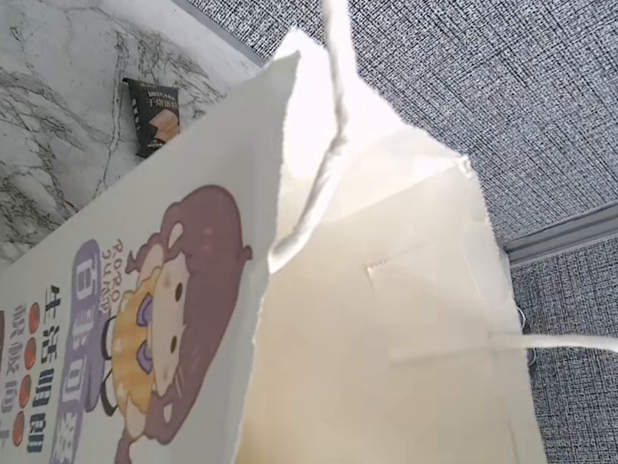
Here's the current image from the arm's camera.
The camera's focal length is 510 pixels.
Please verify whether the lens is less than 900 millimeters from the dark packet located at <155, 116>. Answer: yes
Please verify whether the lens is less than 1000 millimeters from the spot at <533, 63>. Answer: yes
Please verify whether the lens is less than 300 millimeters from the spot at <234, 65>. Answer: no
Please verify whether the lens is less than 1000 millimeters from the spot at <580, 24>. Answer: yes
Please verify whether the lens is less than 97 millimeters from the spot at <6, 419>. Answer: no
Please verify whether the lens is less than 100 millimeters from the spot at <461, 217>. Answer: no
